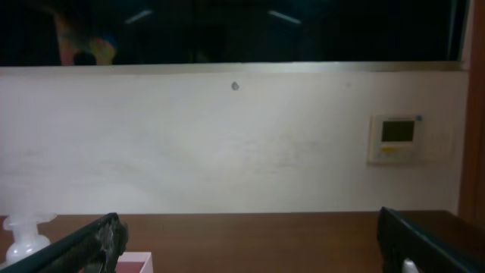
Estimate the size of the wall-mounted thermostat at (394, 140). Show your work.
Actual size: about 12.1 cm
Edge pixels: (393, 163), (396, 115)
Apparent size = sqrt((396 - 393)^2 + (163 - 115)^2) = 48 px
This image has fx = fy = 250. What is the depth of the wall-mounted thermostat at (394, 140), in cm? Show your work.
Distance = focal length * actual size / apparent size = 250 * 12.1 / 48 = 63.0 cm
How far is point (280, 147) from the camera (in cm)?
63.1
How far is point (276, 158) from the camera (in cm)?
63.7
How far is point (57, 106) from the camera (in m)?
0.613
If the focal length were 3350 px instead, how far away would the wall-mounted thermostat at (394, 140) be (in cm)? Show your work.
Distance = focal length * actual size / apparent size = 3350 * 12.1 / 48 = 844.5 cm
